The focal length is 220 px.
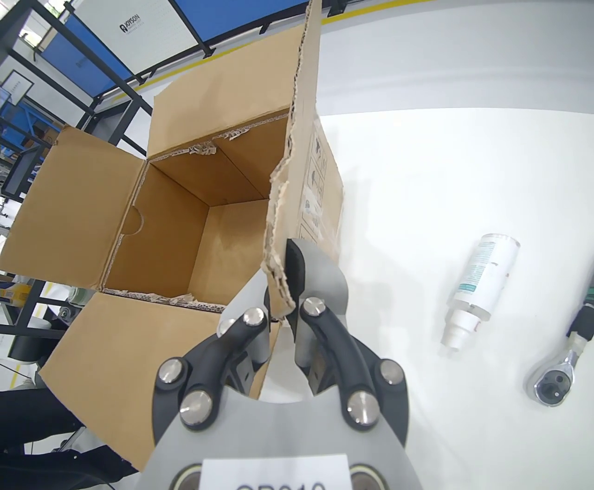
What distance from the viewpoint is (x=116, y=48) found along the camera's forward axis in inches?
100.07

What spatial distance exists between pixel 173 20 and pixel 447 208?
3.217 meters

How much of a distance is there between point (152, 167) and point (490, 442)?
56.6 centimetres

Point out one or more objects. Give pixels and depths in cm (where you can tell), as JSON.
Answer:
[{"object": "ratchet wrench", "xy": [557, 371]}, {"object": "white spray bottle", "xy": [482, 288], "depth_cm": 22.4}]

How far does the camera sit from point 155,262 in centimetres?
37.9

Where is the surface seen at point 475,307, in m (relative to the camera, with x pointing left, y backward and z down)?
(-0.197, -0.224, 0.067)

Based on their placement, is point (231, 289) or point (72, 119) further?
point (72, 119)

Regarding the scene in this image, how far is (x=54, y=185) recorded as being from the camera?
28.1 cm

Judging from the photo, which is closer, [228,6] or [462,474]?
[462,474]

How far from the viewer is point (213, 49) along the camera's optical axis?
236.1 centimetres

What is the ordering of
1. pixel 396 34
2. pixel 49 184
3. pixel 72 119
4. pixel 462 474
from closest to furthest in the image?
1. pixel 462 474
2. pixel 49 184
3. pixel 396 34
4. pixel 72 119

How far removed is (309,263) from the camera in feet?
0.306

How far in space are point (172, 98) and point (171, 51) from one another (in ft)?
10.469

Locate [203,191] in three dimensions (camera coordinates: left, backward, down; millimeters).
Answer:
(158, -421, -97)

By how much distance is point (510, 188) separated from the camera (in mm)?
273

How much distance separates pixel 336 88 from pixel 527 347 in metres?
1.664

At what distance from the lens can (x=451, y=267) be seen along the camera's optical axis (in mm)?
276

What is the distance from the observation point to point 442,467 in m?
0.214
